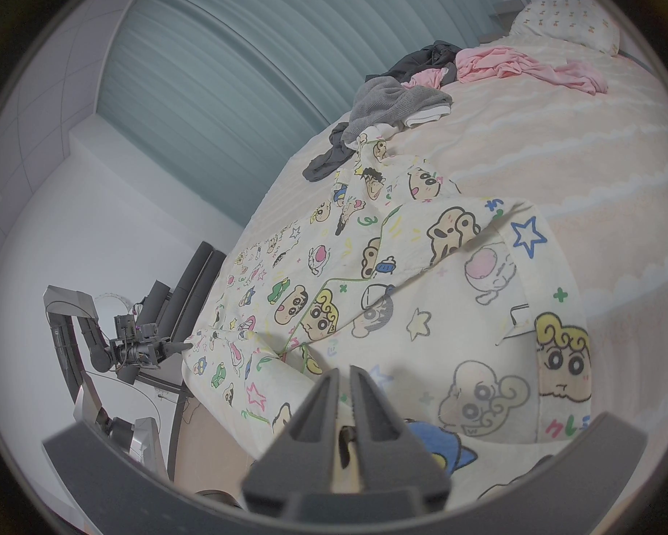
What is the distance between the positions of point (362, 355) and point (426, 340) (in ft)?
0.164

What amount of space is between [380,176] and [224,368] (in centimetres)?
35.8

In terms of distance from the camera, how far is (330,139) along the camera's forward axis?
465 millimetres

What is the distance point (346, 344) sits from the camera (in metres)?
0.146

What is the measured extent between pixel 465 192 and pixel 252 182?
2052 millimetres

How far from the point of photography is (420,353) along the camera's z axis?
10.1 centimetres

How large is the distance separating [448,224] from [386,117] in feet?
0.967

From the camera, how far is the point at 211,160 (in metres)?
1.535

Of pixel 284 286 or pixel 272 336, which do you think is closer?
pixel 272 336

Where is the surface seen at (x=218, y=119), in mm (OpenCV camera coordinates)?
(-1011, -1281, 1212)

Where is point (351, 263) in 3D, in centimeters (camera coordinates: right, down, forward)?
(1.7, -0.4, 18.1)

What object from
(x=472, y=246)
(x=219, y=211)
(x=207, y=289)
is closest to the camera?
(x=472, y=246)

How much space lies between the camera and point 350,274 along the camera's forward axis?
178mm

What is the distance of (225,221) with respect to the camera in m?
2.146

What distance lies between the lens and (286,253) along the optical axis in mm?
331

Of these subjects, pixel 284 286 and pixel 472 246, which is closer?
pixel 472 246

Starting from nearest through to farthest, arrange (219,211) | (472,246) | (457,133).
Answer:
(472,246) < (457,133) < (219,211)

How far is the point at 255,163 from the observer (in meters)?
1.583

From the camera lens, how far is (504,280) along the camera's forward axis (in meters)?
0.088

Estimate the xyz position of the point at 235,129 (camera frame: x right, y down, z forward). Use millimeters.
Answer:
(-863, -1195, 1305)

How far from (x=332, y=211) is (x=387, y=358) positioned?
224 mm

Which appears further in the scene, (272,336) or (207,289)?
(207,289)

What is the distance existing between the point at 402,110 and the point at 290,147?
1.469 m
